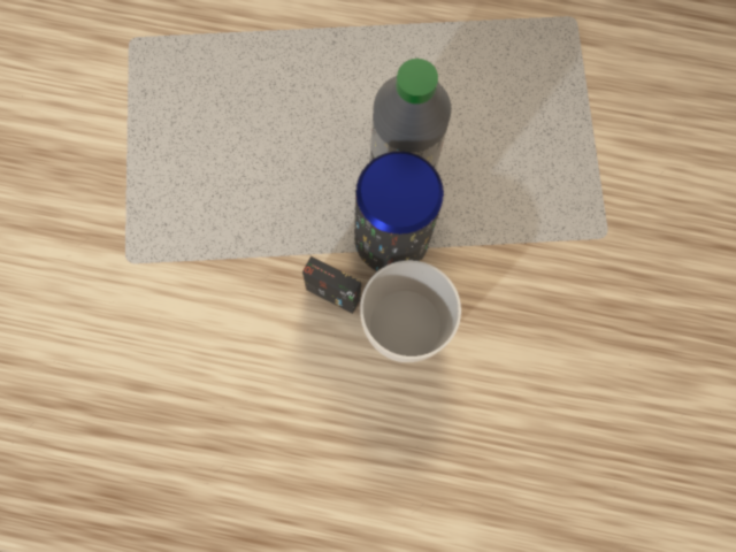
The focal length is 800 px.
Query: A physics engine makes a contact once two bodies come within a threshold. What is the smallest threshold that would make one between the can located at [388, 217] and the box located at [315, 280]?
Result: 1 inch
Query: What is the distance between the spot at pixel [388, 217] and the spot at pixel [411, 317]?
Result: 5 inches
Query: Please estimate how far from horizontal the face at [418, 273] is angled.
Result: 85°
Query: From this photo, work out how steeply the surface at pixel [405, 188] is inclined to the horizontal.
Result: 0°
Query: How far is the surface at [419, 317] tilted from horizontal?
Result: 0°
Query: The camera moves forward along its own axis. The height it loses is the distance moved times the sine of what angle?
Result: 75°
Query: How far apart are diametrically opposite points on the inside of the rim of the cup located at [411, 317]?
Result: 3 inches
